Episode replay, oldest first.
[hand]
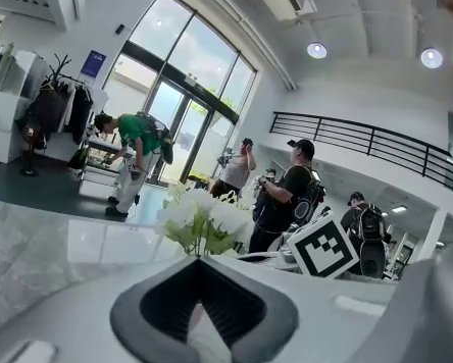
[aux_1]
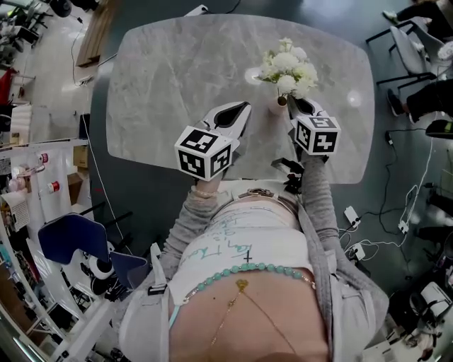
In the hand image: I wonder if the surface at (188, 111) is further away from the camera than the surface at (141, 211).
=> yes
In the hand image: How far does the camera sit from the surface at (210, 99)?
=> ~3.58 m
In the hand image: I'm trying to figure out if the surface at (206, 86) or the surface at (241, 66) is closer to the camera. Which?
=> the surface at (206, 86)
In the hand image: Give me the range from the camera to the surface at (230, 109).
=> ~4.09 m
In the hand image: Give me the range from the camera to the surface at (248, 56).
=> ~3.80 m
